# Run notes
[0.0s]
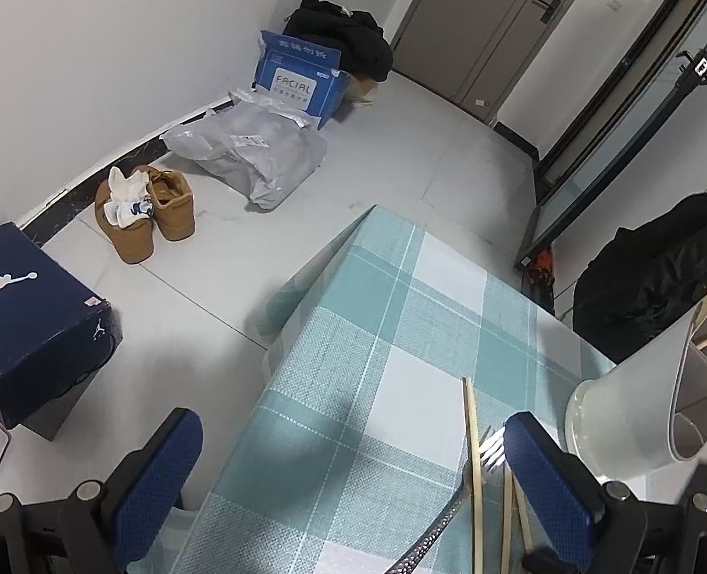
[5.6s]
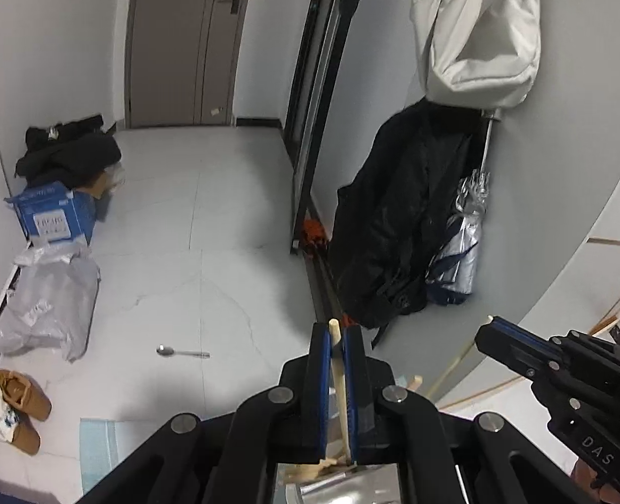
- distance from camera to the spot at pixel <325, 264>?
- ~1121 mm.
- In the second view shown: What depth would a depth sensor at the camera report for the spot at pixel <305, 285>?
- ~1091 mm.
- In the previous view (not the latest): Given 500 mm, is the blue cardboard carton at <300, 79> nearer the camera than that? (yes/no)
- No.
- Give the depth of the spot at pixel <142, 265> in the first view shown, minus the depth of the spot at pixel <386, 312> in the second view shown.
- 121 mm.
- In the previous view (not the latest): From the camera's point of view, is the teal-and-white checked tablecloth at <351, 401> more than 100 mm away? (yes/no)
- Yes.
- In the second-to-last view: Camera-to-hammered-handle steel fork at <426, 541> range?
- ~171 mm.
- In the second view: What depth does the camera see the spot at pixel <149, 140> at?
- ~1826 mm.
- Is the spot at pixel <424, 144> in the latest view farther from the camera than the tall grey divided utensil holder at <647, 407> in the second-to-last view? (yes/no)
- Yes.
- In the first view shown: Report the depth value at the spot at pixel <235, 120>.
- ~860 mm.
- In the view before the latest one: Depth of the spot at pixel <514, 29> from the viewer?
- ~1644 mm.
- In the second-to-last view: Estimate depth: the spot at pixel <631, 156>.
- ~727 mm.
